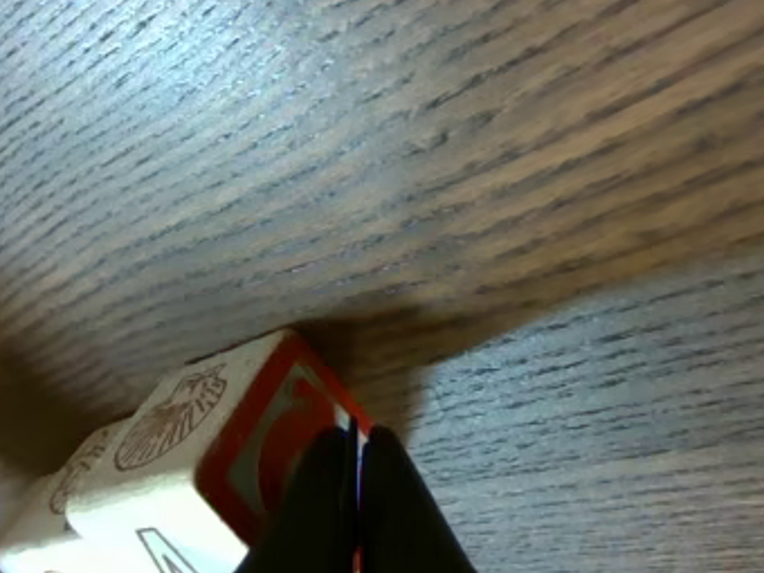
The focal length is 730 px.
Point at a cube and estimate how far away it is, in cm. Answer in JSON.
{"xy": [180, 490], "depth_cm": 8.6}
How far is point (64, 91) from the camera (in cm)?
10.1
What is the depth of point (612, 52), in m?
0.07
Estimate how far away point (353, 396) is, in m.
0.11
